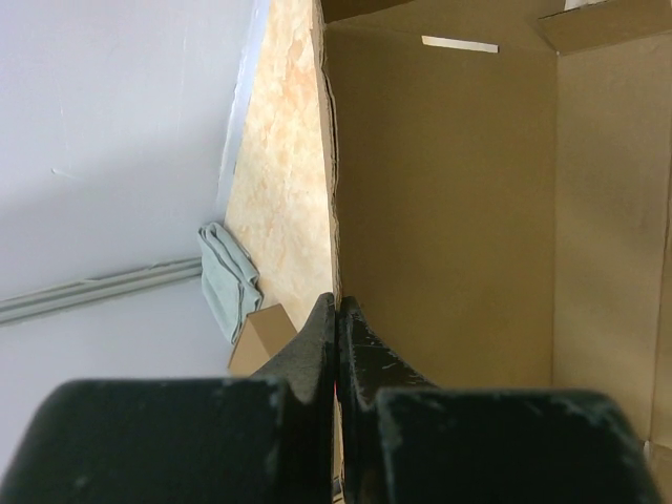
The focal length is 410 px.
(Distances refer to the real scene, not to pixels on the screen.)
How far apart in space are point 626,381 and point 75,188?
69.1 cm

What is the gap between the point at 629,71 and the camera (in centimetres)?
23.3

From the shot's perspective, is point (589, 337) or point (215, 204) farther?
point (215, 204)

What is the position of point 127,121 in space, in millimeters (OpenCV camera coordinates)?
(-297, -182, 565)

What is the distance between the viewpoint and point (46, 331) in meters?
0.69

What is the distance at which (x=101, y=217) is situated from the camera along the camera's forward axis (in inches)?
25.99

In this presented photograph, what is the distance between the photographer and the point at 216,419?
32 mm

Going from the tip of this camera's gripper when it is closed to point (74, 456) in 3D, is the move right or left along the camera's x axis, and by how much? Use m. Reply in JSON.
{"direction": "left", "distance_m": 0.021}

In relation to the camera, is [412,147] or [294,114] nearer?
[412,147]

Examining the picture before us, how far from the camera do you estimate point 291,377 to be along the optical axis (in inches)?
3.10

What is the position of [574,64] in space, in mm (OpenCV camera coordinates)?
(142, -115, 247)

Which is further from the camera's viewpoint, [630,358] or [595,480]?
[630,358]

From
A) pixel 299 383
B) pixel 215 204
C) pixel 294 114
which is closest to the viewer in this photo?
pixel 299 383

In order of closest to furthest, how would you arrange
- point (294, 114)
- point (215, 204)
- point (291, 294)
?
point (294, 114) < point (291, 294) < point (215, 204)

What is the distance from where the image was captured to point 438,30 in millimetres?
208

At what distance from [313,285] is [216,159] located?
301mm

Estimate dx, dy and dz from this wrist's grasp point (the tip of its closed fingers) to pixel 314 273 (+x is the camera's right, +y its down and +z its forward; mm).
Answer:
(-38, 9, 411)

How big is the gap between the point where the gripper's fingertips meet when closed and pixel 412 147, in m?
0.10

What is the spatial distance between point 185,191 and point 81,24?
305mm

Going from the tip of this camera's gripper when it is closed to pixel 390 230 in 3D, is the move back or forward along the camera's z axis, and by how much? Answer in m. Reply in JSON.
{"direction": "forward", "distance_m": 0.059}

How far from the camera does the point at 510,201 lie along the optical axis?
24.9 cm

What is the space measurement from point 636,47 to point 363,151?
17.3 centimetres

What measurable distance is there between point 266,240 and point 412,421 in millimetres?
636

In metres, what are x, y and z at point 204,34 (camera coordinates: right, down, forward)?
(-0.180, -0.286, 0.533)

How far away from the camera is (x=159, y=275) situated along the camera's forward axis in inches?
31.90

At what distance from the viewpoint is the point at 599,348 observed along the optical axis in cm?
27.9

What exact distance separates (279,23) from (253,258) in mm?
366
